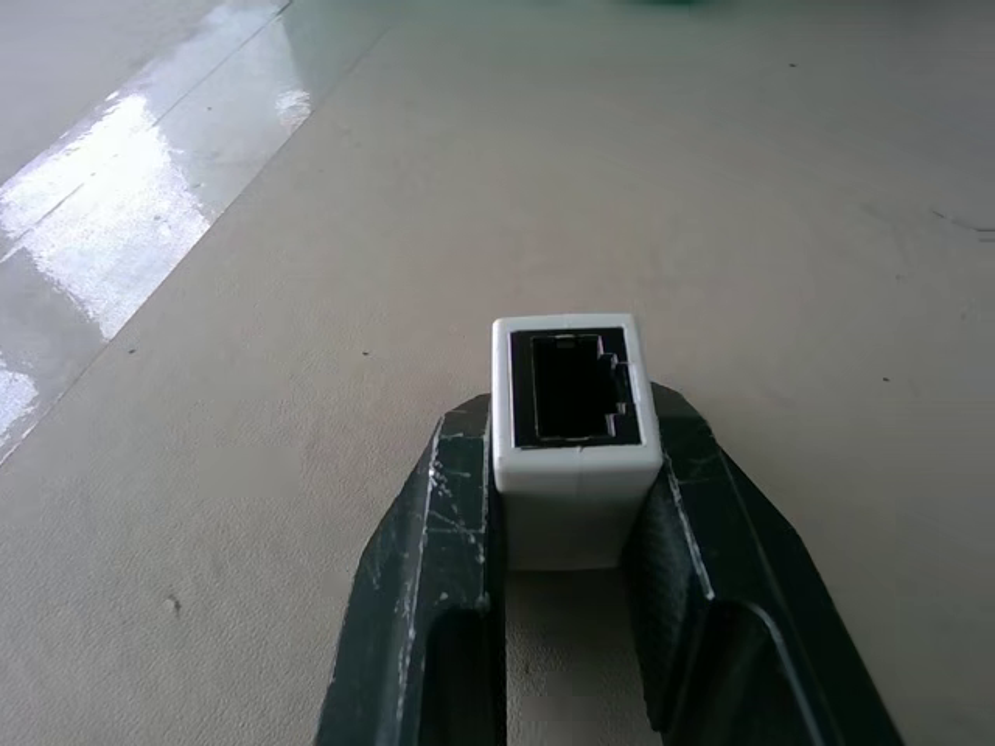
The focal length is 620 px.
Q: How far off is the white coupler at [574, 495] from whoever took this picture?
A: 7.0 cm.
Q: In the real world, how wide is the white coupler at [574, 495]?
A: 1.9 cm.
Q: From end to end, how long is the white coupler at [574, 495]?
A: 3.4 cm.
